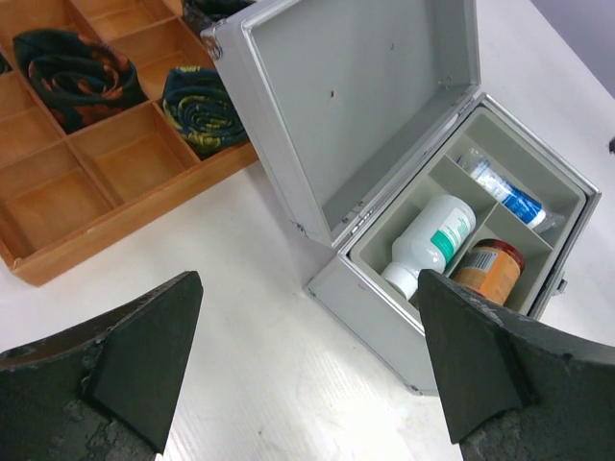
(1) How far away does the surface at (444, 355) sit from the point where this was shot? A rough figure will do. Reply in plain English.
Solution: From the viewpoint of this photo, the surface at (444, 355) is 12 cm away.
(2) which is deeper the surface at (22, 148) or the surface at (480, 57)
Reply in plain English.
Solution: Between the surface at (22, 148) and the surface at (480, 57), the more distant from the lens is the surface at (480, 57).
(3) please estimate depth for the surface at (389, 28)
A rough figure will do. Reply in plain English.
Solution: The surface at (389, 28) has a depth from the camera of 31 cm.
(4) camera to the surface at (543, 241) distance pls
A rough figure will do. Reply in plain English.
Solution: The distance between the lens and the surface at (543, 241) is 34 cm.
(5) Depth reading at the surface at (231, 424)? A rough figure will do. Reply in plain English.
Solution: The depth of the surface at (231, 424) is 32 cm.
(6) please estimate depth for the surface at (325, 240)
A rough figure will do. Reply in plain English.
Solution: The surface at (325, 240) appears at a camera distance of 28 cm.
